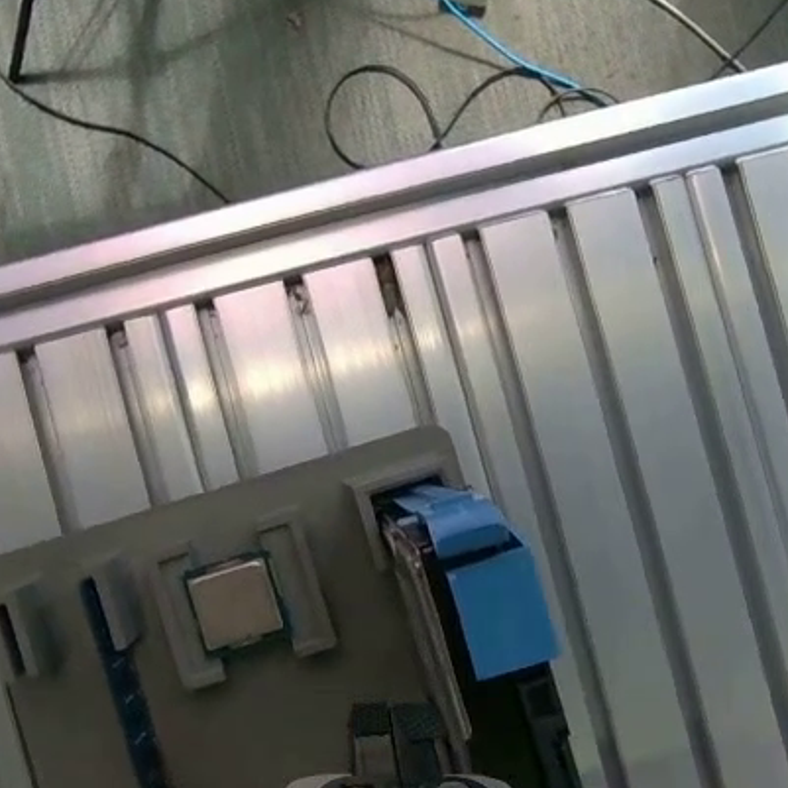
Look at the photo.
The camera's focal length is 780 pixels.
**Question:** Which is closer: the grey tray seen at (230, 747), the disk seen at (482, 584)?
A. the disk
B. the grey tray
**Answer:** A

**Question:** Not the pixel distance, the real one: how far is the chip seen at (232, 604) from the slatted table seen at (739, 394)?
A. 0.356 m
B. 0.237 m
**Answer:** B

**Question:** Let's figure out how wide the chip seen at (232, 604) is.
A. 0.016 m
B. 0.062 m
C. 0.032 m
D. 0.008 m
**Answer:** C

